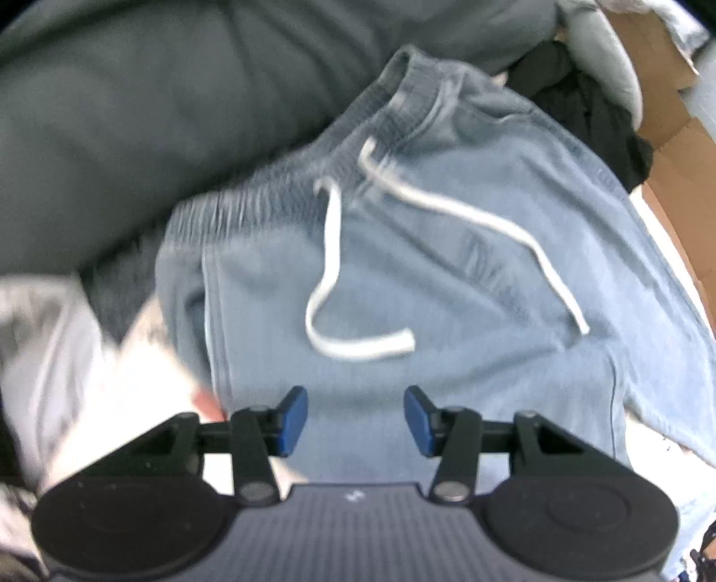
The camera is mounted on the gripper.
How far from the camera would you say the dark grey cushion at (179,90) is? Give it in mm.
Roughly 169 millimetres from the viewpoint.
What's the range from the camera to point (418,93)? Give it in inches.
Roughly 11.0 inches.
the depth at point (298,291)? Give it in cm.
Looks like 25.5 centimetres.
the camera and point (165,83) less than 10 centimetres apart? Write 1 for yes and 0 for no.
0
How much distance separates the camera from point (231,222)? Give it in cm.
About 24.2 centimetres.
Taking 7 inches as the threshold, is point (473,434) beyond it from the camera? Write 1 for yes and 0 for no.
0
